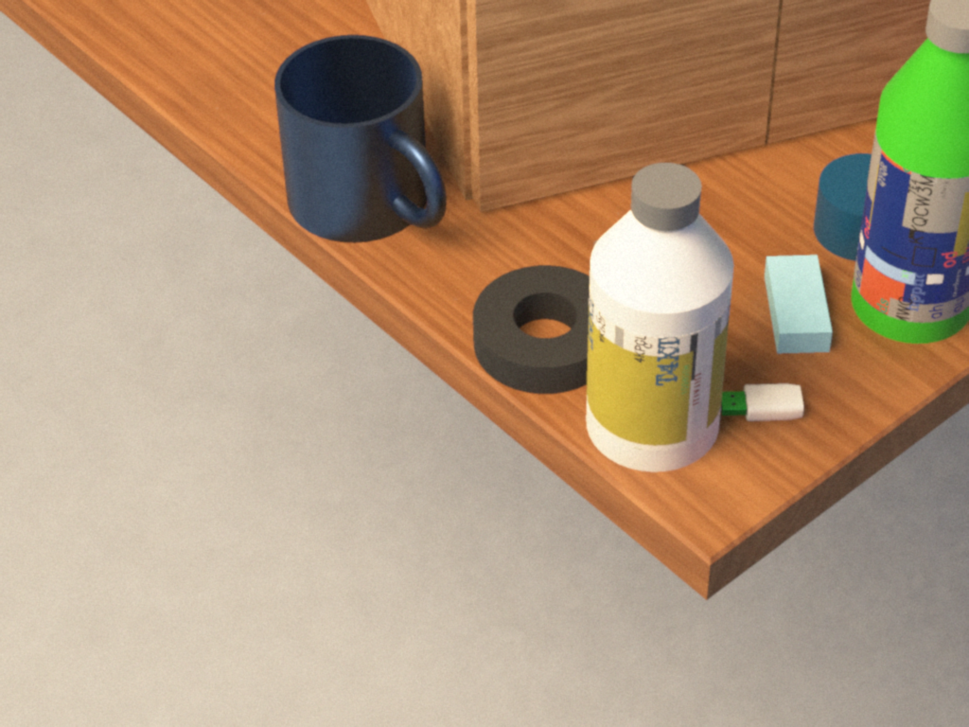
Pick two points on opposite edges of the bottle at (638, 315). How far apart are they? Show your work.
Actual span ≈ 6.2 cm
Endpoints: (589, 313), (728, 320)
Span in pixels = √((728 - 589)² + (320 - 313)²) = 139 px
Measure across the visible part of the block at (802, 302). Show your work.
Actual span ≈ 2.8 cm
Endpoints: (770, 308), (825, 299)
Span in pixels = √((825 - 770)² + (308 - 299)²) = 56 px
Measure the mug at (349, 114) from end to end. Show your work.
Actual span ≈ 10.9 cm
Endpoints: (334, 36), (375, 240)
Span in pixels = √((375 - 334)² + (240 - 36)²) = 208 px
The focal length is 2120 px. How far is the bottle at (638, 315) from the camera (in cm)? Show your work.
Depth = focal length × actual span / span in pixels = 2120 × 6.2 / 139 = 94.6 cm
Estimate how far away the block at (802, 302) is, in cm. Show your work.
Depth = focal length × actual span / span in pixels = 2120 × 2.8 / 56 = 106.0 cm
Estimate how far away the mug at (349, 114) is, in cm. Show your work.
Depth = focal length × actual span / span in pixels = 2120 × 10.9 / 208 = 111.1 cm
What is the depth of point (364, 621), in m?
2.015
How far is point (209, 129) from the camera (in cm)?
118.2
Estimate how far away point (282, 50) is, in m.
1.230
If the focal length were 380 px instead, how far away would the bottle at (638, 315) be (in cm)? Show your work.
Depth = focal length × actual span / span in pixels = 380 × 6.2 / 139 = 16.9 cm
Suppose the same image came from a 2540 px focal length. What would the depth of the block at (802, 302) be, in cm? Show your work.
Depth = focal length × actual span / span in pixels = 2540 × 2.8 / 56 = 127.0 cm
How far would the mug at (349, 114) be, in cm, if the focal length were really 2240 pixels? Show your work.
Depth = focal length × actual span / span in pixels = 2240 × 10.9 / 208 = 117.4 cm
